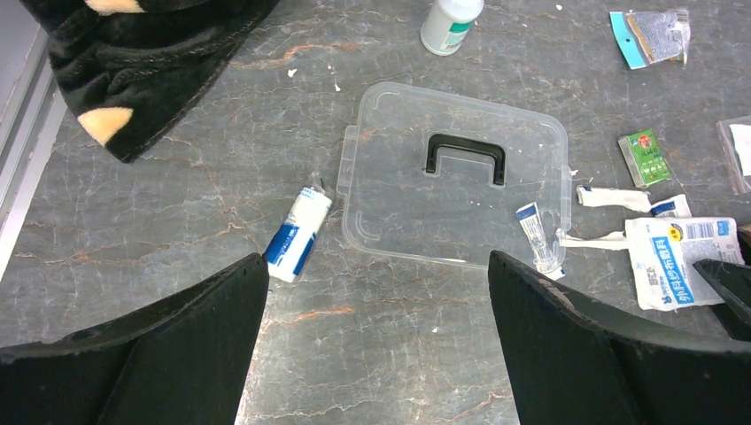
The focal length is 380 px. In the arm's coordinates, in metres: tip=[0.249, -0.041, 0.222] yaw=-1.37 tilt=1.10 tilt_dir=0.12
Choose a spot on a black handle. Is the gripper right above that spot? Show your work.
Black handle: pixel (442, 141)
Spot straight below the gripper: (341, 280)
Error right in the picture ~ 0.093 m
Error up in the picture ~ 0.131 m
Picture right, in the arm's axes = (cos(yaw), sin(yaw)) = (cos(-1.37), sin(-1.37)) = (0.199, -0.980)
Picture up, in the arm's axes = (-sin(yaw), cos(yaw)) = (0.980, 0.199)
Move = error right * picture right + error up * picture up = 0.093 * (0.199, -0.980) + 0.131 * (0.980, 0.199) = (0.147, -0.065) m
Target = tip + move = (0.249, -0.041) + (0.147, -0.065) = (0.396, -0.106) m
Length of the move = sqrt(0.147**2 + (-0.065)**2) = 0.161 m
Lined up (within 0.02 m)? 0.161 >= 0.02, so no
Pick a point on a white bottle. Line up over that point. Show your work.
White bottle: pixel (437, 30)
Spot straight below the gripper: (341, 280)
Error right in the picture ~ 0.088 m
Error up in the picture ~ 0.244 m
Picture right, in the arm's axes = (cos(yaw), sin(yaw)) = (cos(-1.37), sin(-1.37)) = (0.199, -0.980)
Picture up, in the arm's axes = (-sin(yaw), cos(yaw)) = (0.980, 0.199)
Move = error right * picture right + error up * picture up = 0.088 * (0.199, -0.980) + 0.244 * (0.980, 0.199) = (0.257, -0.038) m
Target = tip + move = (0.249, -0.041) + (0.257, -0.038) = (0.506, -0.079) m
Length of the move = sqrt(0.257**2 + (-0.038)**2) = 0.260 m
Already lined up (within 0.02 m)? 0.260 >= 0.02, so no
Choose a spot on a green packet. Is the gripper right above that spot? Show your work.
Green packet: pixel (639, 146)
Spot straight below the gripper: (341, 280)
Error right in the picture ~ 0.320 m
Error up in the picture ~ 0.141 m
Picture right, in the arm's axes = (cos(yaw), sin(yaw)) = (cos(-1.37), sin(-1.37)) = (0.199, -0.980)
Picture up, in the arm's axes = (-sin(yaw), cos(yaw)) = (0.980, 0.199)
Move = error right * picture right + error up * picture up = 0.320 * (0.199, -0.980) + 0.141 * (0.980, 0.199) = (0.202, -0.286) m
Target = tip + move = (0.249, -0.041) + (0.202, -0.286) = (0.451, -0.327) m
Length of the move = sqrt(0.202**2 + (-0.286)**2) = 0.350 m
Lined up (within 0.02 m)? 0.350 >= 0.02, so no
